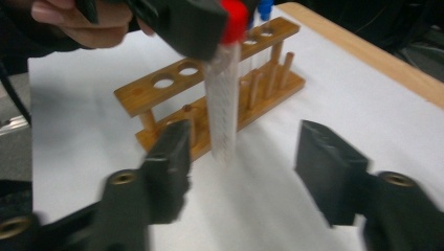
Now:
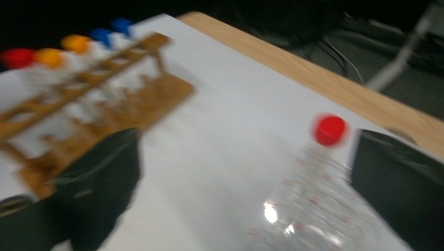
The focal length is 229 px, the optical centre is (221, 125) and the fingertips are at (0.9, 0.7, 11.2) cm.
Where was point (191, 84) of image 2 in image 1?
[302, 78]
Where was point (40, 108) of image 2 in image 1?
[179, 78]
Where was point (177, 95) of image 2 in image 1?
[288, 88]
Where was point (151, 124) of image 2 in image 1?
[262, 113]
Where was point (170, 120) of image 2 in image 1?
[280, 113]
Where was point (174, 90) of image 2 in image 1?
[285, 82]
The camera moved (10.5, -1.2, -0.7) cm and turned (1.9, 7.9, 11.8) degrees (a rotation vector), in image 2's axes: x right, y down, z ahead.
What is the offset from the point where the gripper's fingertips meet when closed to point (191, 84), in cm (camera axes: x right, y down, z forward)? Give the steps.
Match in image 1: (302, 78)
Lens distortion: small
Corrected for the turn = (302, 78) rotated by (-1.9, -7.9, -11.8) degrees = (258, 76)
Disparity in x = 258 − 191 = 67 px
Pixels from centre = 258 − 221 = 37 px
Depth = (focal length × move right − pixels from centre × move ahead) / disparity = (229 × 10.5 − 37 × (-0.7)) / 67 = (2404.5 − (-25.9)) / 67 = 2430.4 / 67 = 36.3 cm
Right of the camera = (x − centre x) × depth / focal length = (191 − 221) × 36.3 / 229 = -4.8 cm
Down from the camera = (y − centre y) × depth / focal length = (84 − 125) × 36.3 / 229 = -6.5 cm
Offset = (right, down, depth) − fingertips = (-4.8, -6.5, 36.3) − (0.9, 0.7, 11.2) = (-5.7, -7.2, 25.1) cm
Would the fingertips close on that exact spot? no
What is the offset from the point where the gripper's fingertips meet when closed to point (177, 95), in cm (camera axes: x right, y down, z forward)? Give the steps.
Match in image 1: (288, 88)
Lens distortion: small
Corrected for the turn = (288, 88) rotated by (-1.9, -7.9, -11.8) degrees = (247, 87)
Disparity in x = 247 − 177 = 70 px
Pixels from centre = 247 − 221 = 26 px
Depth = (focal length × move right − pixels from centre × move ahead) / disparity = (229 × 10.5 − 26 × (-0.7)) / 70 = (2404.5 − (-18.2)) / 70 = 2422.7 / 70 = 34.6 cm
Right of the camera = (x − centre x) × depth / focal length = (177 − 221) × 34.6 / 229 = -6.6 cm
Down from the camera = (y − centre y) × depth / focal length = (95 − 125) × 34.6 / 229 = -4.5 cm
Offset = (right, down, depth) − fingertips = (-6.6, -4.5, 34.6) − (0.9, 0.7, 11.2) = (-7.5, -5.2, 23.4) cm
Would the fingertips close on that exact spot? no
